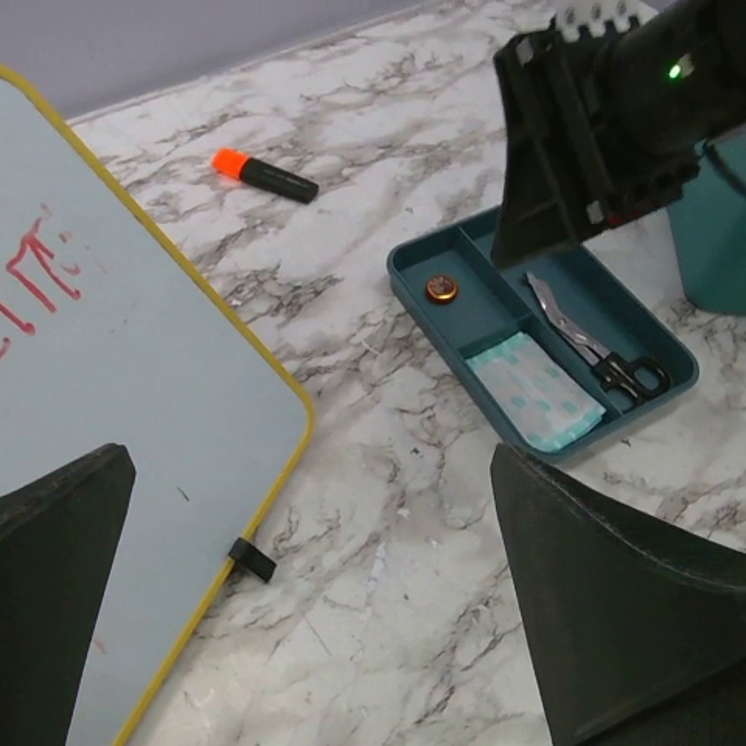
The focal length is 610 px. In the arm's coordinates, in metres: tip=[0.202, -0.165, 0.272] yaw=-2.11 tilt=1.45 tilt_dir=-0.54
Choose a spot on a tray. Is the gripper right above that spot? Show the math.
Tray: pixel (495, 306)
Spot straight below the gripper: (331, 646)
Error right in the picture ≈ 0.133 m
Error up in the picture ≈ 0.259 m
Picture right, in the arm's axes = (cos(yaw), sin(yaw)) = (cos(-2.11), sin(-2.11)) = (-0.513, -0.858)
Picture up, in the arm's axes = (-sin(yaw), cos(yaw)) = (0.858, -0.513)
Move = error right * picture right + error up * picture up = 0.133 * (-0.513, -0.858) + 0.259 * (0.858, -0.513) = (0.154, -0.247) m
Goal = tip + move = (0.202, -0.165) + (0.154, -0.247) = (0.356, -0.412) m
Length of the move = sqrt(0.154^2 + (-0.247)^2) = 0.291 m
Lined up (within 0.02 m)? 0.291 >= 0.02, so no
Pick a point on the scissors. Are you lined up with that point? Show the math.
Scissors: pixel (616, 372)
Spot straight below the gripper: (331, 646)
Error right in the picture ≈ 0.215 m
Error up in the picture ≈ 0.190 m
Picture right, in the arm's axes = (cos(yaw), sin(yaw)) = (cos(-2.11), sin(-2.11)) = (-0.513, -0.858)
Picture up, in the arm's axes = (-sin(yaw), cos(yaw)) = (0.858, -0.513)
Move = error right * picture right + error up * picture up = 0.215 * (-0.513, -0.858) + 0.190 * (0.858, -0.513) = (0.053, -0.282) m
Goal = tip + move = (0.202, -0.165) + (0.053, -0.282) = (0.255, -0.447) m
Length of the move = sqrt(0.053^2 + (-0.282)^2) = 0.287 m
Lined up (within 0.02 m)? 0.287 >= 0.02, so no
